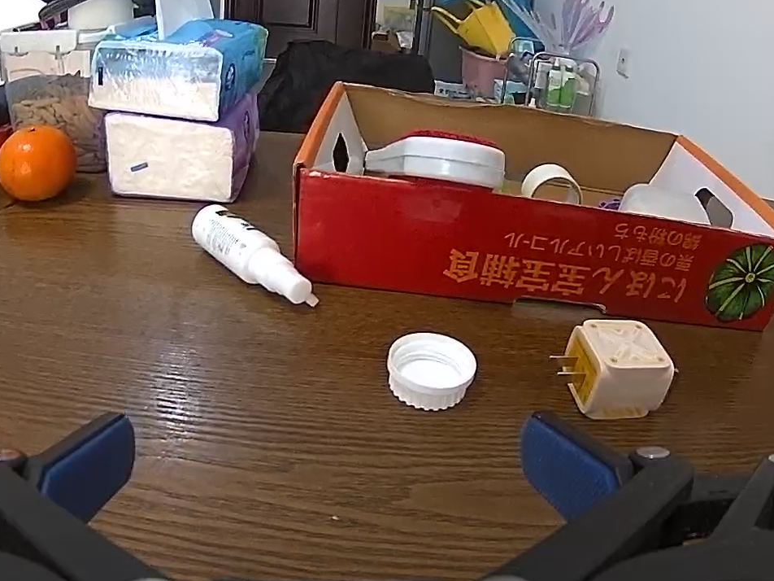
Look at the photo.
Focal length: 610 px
**Question:** Across, is the white container near (221, 233) bigger than 6 cm? Return a boolean.
**Answer:** False

**Question:** Hey, how wide's the white bottle cap near (429, 369)?
**Answer:** ~4.1 cm.

**Question:** The white bottle cap near (429, 369) or the red cardboard box: which one is nearer the camera?
**Answer:** The white bottle cap.

